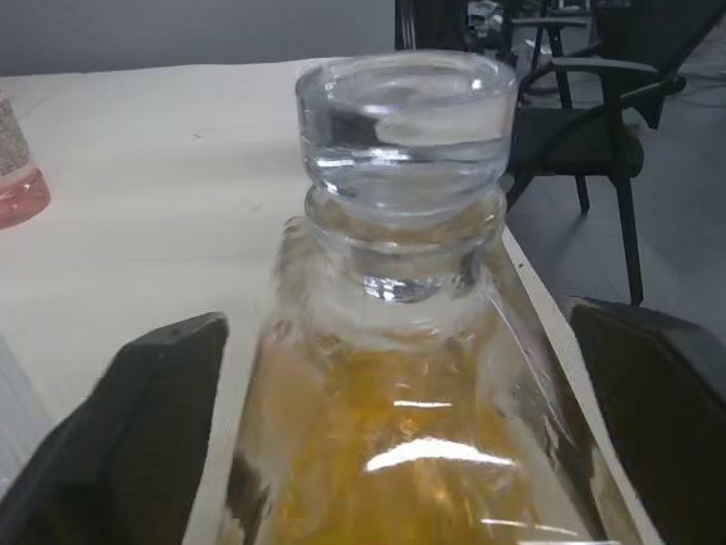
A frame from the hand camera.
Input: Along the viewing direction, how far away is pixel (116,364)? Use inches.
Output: The depth is 2.7 inches.
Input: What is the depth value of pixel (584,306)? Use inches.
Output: Close to 3.6 inches.
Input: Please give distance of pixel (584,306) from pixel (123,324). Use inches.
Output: My estimate is 7.9 inches.
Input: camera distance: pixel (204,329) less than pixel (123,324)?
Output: Yep
